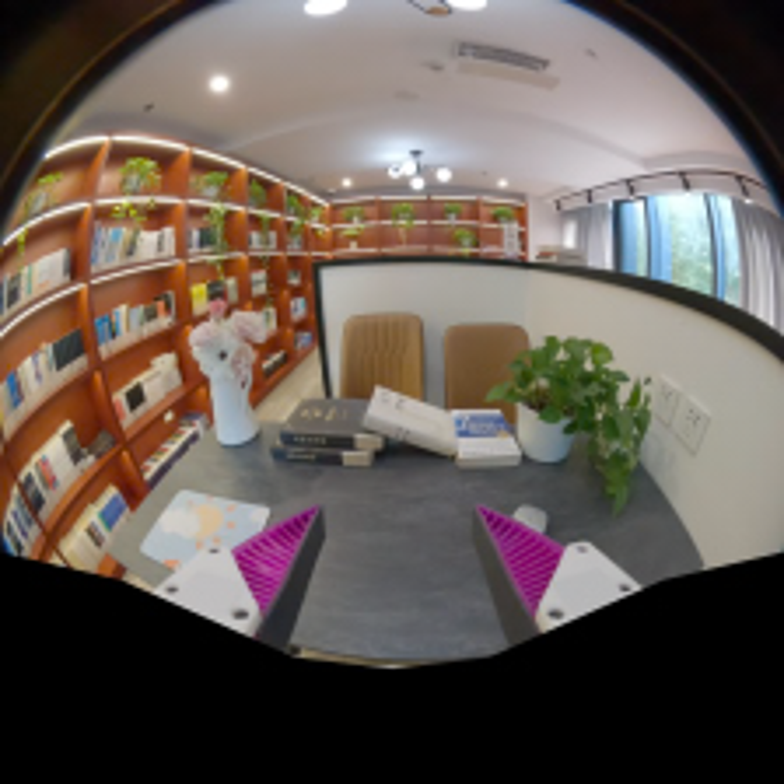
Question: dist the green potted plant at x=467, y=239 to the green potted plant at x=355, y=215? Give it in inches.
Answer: Approx. 70.6 in.

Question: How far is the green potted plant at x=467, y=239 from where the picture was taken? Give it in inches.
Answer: Approx. 165.7 in.

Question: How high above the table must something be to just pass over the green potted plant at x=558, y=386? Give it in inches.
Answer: Approx. 10.7 in.

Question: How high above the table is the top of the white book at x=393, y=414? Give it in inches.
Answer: Approx. 4.2 in.

